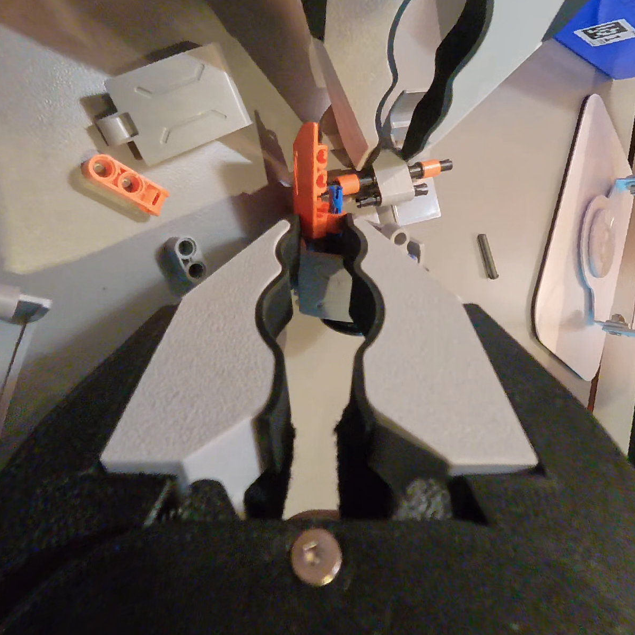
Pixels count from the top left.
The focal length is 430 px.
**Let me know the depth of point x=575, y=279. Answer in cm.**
36.1 cm

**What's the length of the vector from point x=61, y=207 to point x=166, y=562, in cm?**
10.0 cm

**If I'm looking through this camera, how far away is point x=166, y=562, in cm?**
5.3 cm

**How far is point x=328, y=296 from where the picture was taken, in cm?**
14.6 cm

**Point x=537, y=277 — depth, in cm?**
32.1 cm

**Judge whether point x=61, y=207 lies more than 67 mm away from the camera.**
yes

